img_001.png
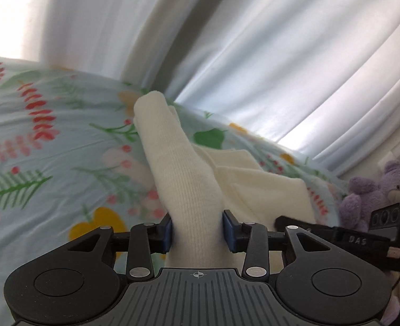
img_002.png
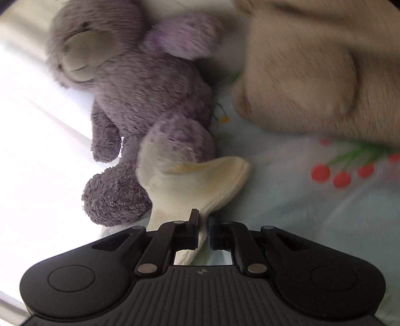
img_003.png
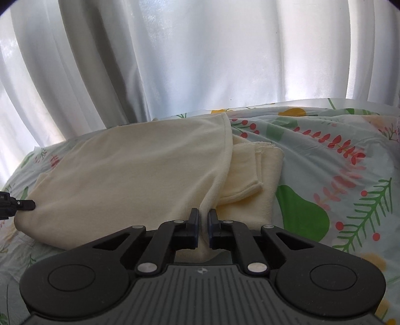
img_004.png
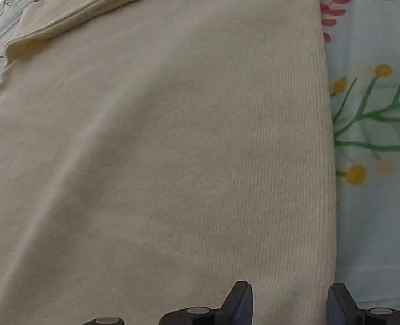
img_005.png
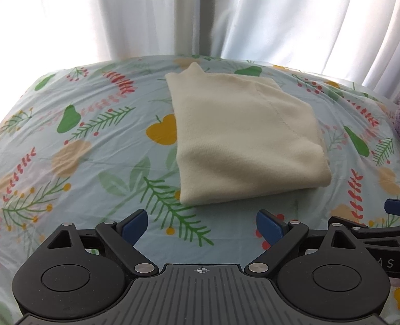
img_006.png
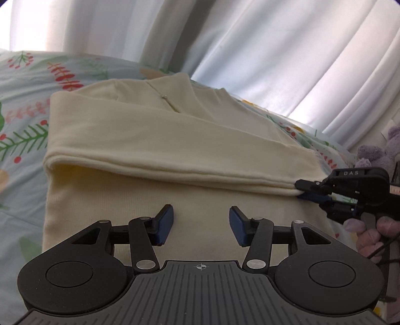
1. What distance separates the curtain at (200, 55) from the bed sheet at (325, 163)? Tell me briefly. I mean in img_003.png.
Straight line: 320 mm.
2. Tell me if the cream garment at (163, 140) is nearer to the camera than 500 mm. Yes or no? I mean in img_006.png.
Yes
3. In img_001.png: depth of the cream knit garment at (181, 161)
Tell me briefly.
Somewhere near 142 mm.
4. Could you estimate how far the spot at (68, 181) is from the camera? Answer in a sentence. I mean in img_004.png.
The depth is 275 mm.
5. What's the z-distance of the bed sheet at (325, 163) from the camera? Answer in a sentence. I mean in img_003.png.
The bed sheet at (325, 163) sits about 216 mm away.
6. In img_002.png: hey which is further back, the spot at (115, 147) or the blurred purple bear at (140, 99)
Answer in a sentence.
The more distant is the spot at (115, 147).
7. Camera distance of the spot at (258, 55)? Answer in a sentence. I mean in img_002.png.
I'd estimate 127 mm.
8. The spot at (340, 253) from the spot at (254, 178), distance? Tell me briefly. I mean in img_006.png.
~169 mm
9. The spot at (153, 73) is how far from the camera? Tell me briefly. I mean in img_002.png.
Roughly 209 mm.
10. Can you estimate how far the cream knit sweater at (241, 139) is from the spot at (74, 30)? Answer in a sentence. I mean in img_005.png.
It comes to 563 mm.
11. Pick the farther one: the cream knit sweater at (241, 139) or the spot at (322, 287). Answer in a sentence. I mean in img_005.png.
The more distant is the cream knit sweater at (241, 139).
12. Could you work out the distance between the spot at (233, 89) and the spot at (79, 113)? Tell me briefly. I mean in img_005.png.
approx 302 mm
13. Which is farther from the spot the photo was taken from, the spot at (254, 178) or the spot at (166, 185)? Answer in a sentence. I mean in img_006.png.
The spot at (254, 178) is farther.
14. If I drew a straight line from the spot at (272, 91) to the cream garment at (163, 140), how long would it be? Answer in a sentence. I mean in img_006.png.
That's roughly 411 mm.
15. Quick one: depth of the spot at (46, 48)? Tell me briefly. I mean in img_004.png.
About 447 mm from the camera.
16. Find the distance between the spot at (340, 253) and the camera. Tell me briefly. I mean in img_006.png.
Around 55 mm.
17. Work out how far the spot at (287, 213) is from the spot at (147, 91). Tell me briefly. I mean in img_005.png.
approx 333 mm
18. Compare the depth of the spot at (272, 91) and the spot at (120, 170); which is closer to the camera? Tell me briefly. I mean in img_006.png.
The spot at (120, 170).
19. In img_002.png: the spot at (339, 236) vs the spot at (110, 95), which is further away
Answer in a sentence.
The spot at (110, 95) is further away.
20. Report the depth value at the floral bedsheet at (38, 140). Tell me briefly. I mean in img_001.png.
Roughly 187 mm.
